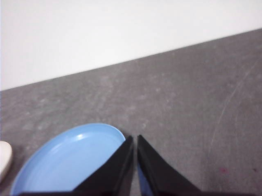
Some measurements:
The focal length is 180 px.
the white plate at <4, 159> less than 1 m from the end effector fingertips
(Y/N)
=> Y
